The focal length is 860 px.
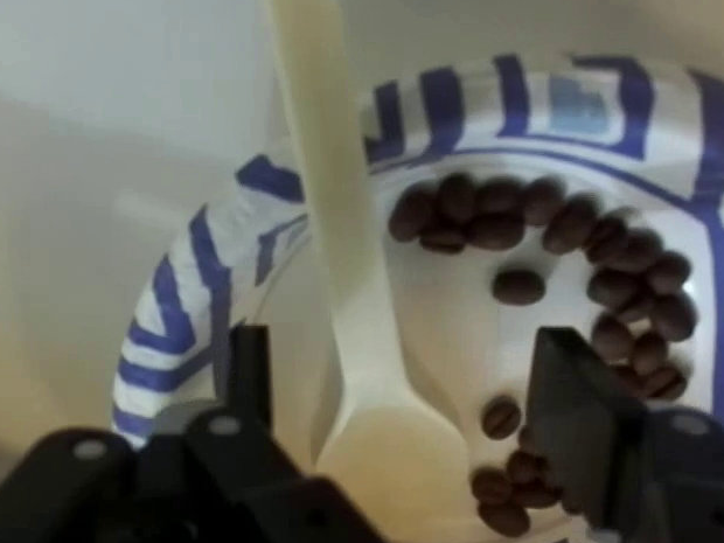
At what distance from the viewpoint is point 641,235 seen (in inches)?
7.28

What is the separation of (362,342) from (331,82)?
58mm

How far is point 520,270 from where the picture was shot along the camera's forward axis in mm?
193

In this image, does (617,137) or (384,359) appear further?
(384,359)

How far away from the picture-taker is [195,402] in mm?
163

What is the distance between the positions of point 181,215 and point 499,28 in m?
0.074

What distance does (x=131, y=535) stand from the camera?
110 mm

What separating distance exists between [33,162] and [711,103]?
5.01 inches

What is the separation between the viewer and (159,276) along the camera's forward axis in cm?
15.4

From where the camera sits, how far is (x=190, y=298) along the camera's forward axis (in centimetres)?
15.2

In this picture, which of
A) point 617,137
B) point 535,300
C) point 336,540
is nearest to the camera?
point 336,540

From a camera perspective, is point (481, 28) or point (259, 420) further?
point (481, 28)

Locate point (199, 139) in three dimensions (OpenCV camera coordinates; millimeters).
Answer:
(-34, -27, 176)

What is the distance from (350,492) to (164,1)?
12.0 centimetres

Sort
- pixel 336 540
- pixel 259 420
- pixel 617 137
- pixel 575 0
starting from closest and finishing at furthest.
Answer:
pixel 336 540 → pixel 259 420 → pixel 617 137 → pixel 575 0

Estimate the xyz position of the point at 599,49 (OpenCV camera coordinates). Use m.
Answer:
(0.045, -0.043, 0.177)

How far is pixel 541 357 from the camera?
17.5 cm

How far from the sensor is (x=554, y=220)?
0.184 meters

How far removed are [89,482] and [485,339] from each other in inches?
4.52

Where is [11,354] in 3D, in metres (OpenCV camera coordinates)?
(-0.082, 0.019, 0.191)

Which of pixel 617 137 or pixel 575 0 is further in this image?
pixel 575 0

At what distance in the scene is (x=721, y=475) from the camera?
11.8cm

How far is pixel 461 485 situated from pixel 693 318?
2.58 inches
